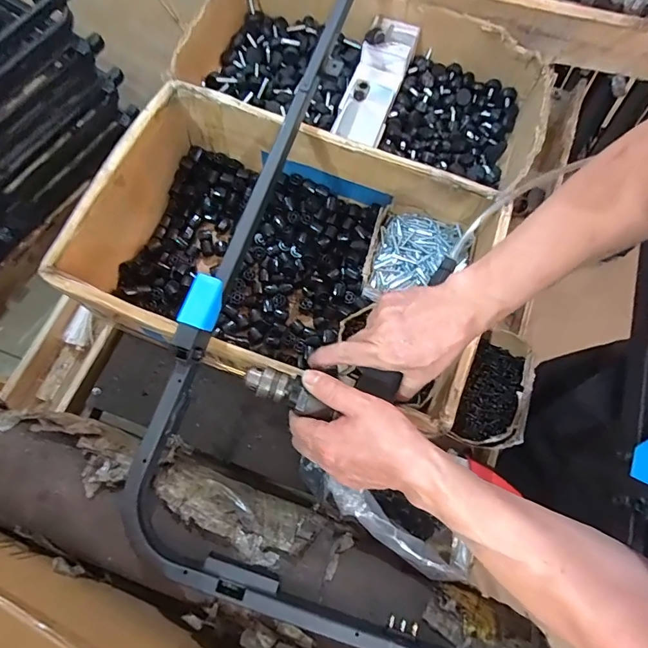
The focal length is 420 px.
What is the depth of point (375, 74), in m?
0.71
